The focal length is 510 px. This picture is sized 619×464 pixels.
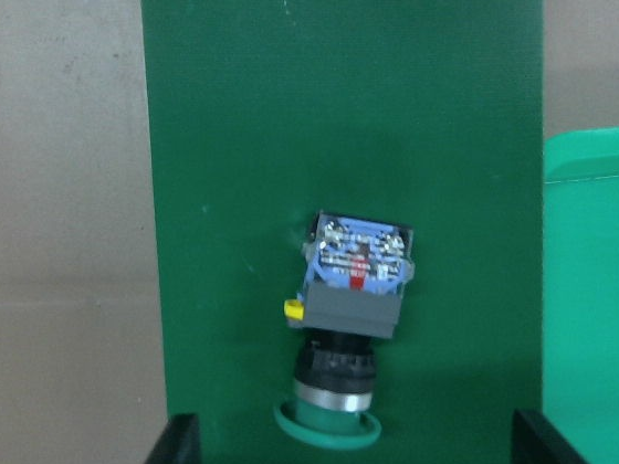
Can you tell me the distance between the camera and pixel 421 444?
20.0 cm

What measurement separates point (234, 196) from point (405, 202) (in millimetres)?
63

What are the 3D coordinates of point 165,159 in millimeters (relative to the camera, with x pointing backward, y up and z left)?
(-182, 26, 51)

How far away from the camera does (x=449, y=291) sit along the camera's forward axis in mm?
194

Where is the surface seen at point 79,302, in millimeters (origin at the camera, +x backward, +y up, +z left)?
(-258, -35, 115)

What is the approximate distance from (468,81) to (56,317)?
0.221 m

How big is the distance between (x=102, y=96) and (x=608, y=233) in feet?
0.887

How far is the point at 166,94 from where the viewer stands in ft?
0.590

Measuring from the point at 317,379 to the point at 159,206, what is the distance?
0.083 meters

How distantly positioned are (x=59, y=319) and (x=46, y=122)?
0.321ft

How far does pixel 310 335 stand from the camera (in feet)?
0.616

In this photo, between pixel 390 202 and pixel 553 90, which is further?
pixel 553 90

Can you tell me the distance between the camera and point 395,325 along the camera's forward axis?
0.586 ft

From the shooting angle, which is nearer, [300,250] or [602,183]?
[300,250]

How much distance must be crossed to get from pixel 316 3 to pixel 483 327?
13.6 centimetres

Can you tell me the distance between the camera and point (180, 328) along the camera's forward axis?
0.617 ft

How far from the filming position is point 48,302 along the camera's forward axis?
10.11 inches

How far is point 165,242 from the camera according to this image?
7.26 inches

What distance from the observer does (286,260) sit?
188 mm

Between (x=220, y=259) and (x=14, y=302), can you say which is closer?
(x=220, y=259)

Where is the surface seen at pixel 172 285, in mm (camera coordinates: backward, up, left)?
(-186, -19, 49)
